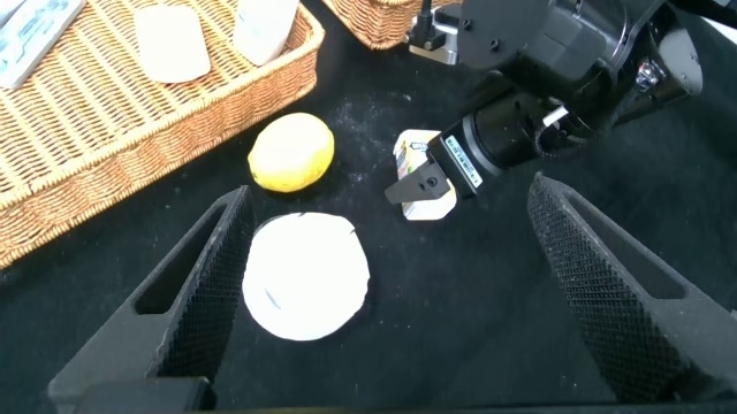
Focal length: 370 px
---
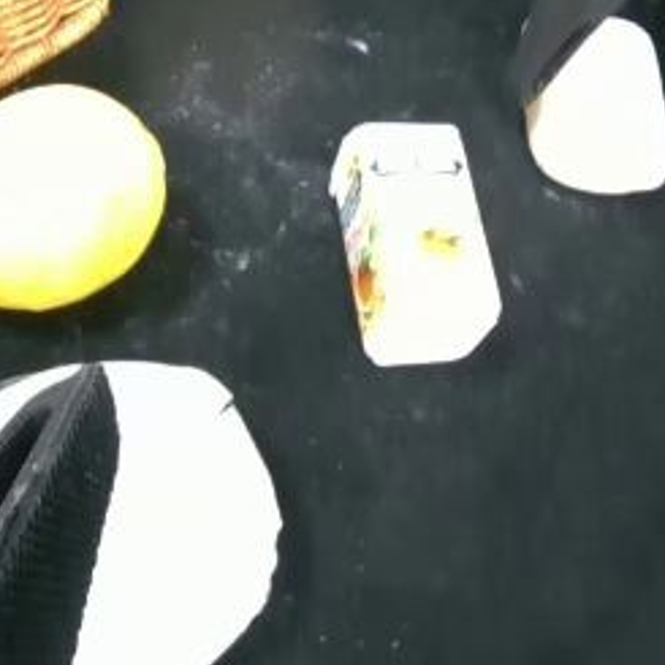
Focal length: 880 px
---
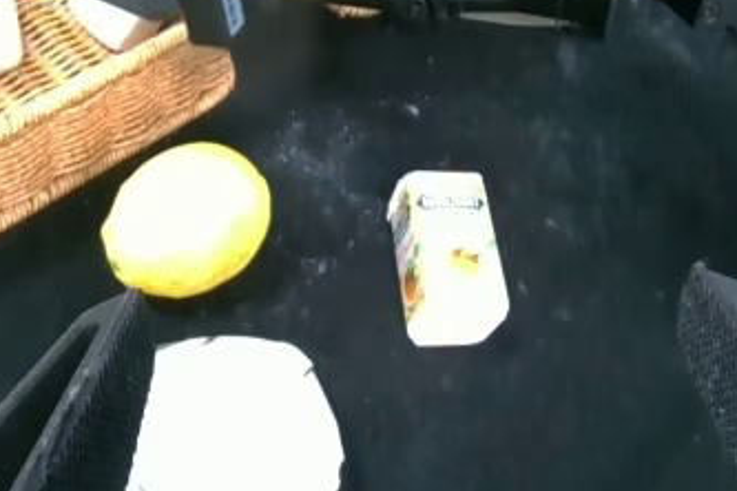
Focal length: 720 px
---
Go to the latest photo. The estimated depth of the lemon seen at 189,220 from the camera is 31 centimetres.
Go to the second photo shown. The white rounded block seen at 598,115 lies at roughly 38 centimetres from the camera.
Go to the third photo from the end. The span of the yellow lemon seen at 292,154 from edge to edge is 8 centimetres.
